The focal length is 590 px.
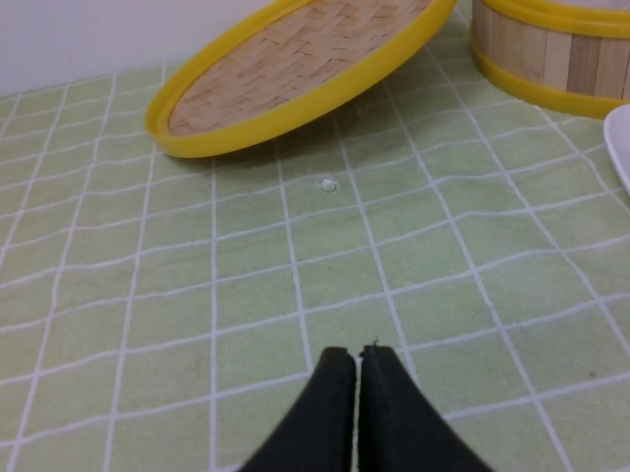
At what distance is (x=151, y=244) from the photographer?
0.380 m

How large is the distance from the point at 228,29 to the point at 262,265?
301mm

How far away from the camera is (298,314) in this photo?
0.314m

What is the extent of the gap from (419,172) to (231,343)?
16.8cm

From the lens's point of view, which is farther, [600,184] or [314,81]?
[314,81]

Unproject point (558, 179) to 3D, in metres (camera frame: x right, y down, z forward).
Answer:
(0.148, -0.034, 0.356)

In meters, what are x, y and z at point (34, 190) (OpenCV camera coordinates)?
(-0.210, -0.034, 0.459)

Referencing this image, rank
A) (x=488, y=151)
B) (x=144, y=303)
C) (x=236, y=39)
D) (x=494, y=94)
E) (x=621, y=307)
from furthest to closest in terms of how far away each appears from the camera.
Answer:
(x=236, y=39), (x=494, y=94), (x=488, y=151), (x=144, y=303), (x=621, y=307)

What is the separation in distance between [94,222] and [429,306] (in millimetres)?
239

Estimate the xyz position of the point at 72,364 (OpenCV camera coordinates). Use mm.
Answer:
(-127, 68, 318)

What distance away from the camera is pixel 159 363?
30.8cm

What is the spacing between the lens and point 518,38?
405mm

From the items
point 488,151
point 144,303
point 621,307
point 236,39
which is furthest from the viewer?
point 236,39

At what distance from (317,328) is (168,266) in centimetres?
11.0

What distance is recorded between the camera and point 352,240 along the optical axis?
0.350m

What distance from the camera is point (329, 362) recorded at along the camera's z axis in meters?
0.106

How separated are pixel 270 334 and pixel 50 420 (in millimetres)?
112

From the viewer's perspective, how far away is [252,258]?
35.4 centimetres

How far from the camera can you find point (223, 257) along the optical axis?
1.181 ft

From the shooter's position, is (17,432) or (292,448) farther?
(17,432)

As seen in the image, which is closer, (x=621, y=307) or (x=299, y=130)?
(x=621, y=307)

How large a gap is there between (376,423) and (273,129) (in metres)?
0.293

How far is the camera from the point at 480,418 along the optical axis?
0.250 metres
